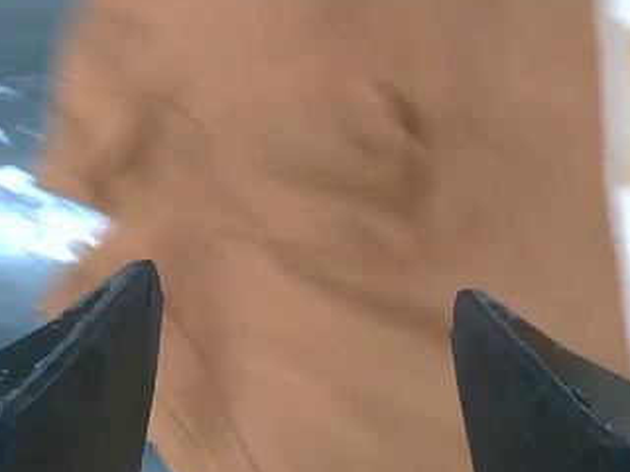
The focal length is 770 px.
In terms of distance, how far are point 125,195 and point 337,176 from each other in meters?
0.073

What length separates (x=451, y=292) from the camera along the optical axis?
0.883 ft

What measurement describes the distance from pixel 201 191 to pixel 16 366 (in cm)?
15.9

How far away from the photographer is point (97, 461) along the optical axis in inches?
4.22

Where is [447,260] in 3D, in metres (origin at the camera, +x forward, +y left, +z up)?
(0.268, -0.046, -0.008)

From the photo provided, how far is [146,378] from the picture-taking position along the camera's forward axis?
0.140 metres

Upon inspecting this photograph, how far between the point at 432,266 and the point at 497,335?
151 millimetres

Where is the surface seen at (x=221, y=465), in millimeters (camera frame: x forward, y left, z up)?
(276, 33, -81)

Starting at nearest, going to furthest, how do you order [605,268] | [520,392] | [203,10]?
[520,392] < [203,10] < [605,268]

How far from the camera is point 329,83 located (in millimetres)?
259

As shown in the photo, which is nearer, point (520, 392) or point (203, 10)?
point (520, 392)

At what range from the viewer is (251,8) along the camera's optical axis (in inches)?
10.02

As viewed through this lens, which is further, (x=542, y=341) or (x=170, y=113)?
(x=170, y=113)

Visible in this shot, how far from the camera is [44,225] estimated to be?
26.3cm

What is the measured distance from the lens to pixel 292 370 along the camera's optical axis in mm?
272

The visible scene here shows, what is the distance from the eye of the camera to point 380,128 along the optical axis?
26.2cm

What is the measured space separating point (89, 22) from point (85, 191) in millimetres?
57

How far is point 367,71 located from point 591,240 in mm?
99

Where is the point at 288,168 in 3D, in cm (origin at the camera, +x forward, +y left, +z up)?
(26.0, 0.9, 2.3)

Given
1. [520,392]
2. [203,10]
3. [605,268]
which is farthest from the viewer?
[605,268]

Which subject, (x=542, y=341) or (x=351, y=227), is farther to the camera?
(x=351, y=227)

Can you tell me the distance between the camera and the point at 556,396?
9.2 cm

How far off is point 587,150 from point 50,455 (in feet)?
0.747
